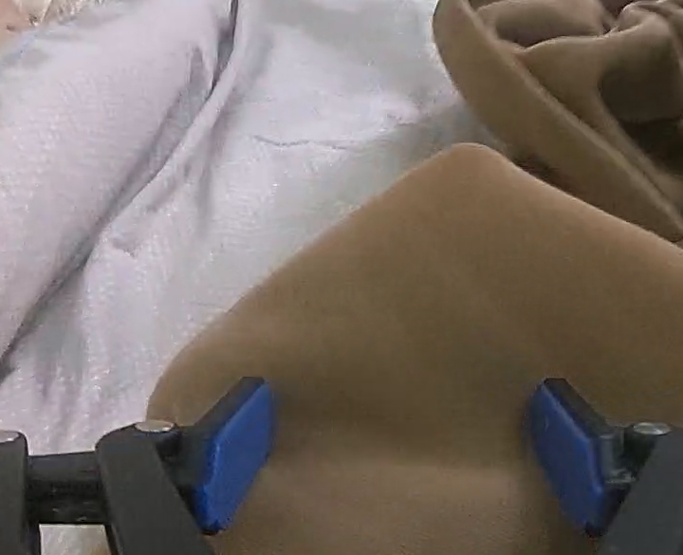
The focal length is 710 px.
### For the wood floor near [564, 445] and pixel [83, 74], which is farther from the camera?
Wood floor not found.

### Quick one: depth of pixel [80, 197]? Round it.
37 centimetres.

